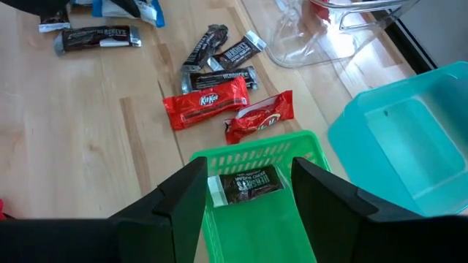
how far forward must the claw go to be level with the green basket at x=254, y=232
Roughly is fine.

78 mm

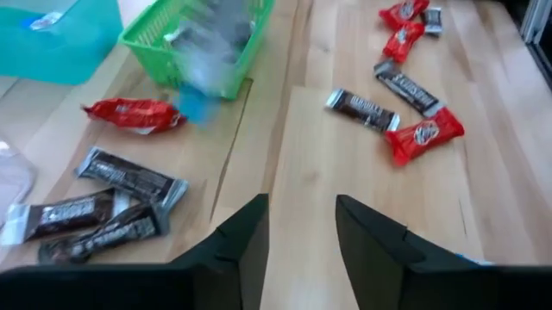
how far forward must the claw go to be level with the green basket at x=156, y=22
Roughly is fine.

215 mm

